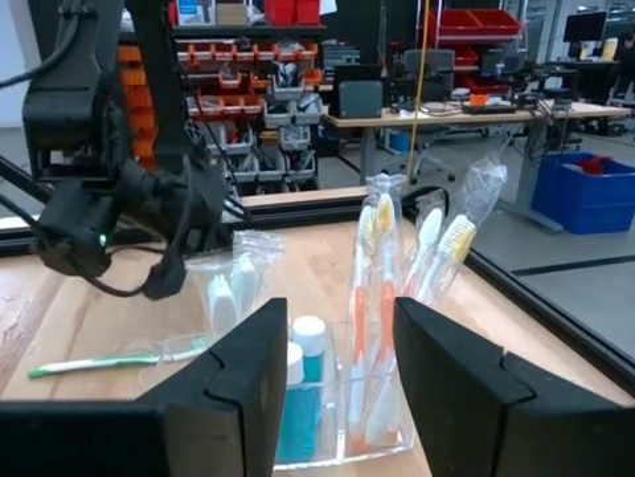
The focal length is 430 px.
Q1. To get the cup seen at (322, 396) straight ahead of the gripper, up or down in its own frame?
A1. down

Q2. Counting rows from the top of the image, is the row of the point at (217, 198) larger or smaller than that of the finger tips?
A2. smaller

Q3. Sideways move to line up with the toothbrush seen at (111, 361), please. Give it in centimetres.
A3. left: 19.2

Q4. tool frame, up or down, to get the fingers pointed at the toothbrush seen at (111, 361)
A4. down

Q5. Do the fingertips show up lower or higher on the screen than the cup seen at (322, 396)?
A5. higher

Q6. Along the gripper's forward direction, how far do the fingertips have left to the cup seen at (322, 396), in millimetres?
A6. 151

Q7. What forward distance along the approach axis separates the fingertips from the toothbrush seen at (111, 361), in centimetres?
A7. 24.7

